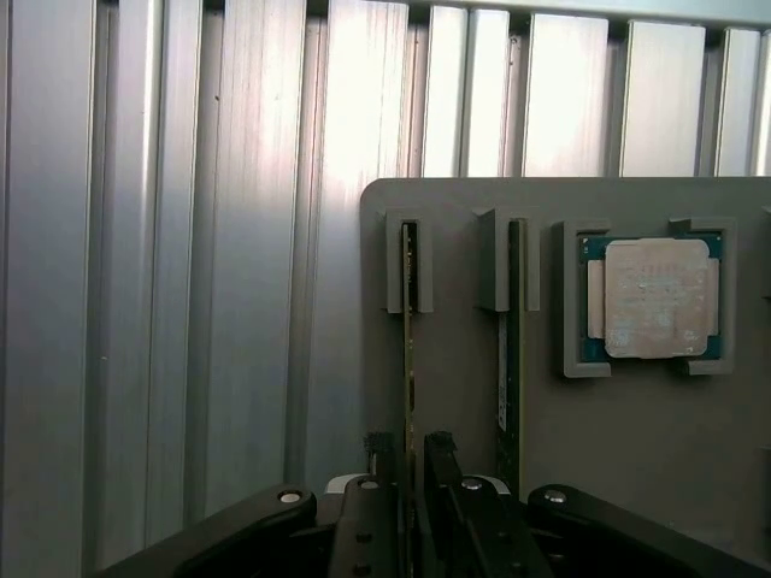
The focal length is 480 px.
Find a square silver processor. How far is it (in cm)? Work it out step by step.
Position in the image: (659, 304)
Endpoints: (658, 239), (658, 358)
Apparent size = 358 - 239 = 119 px
Real size ≈ 4.3 cm
Depth = focal length × real size / apparent size = 480 × 4.3 / 119 = 17.3 cm
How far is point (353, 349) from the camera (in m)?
0.187
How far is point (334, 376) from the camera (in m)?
0.187
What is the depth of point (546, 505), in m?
0.094
